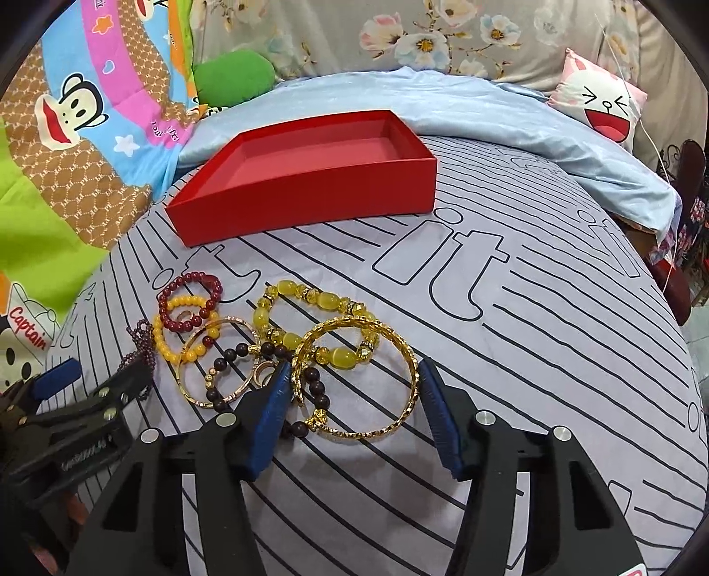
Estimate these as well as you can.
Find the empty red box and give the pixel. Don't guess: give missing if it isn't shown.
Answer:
(309, 186)
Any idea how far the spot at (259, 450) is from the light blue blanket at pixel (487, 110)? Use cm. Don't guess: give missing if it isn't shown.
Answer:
62.9 cm
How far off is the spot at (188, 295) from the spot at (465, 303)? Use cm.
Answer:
19.9 cm
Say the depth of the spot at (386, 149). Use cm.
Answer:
33.3 cm
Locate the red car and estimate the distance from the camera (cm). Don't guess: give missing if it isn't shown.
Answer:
missing
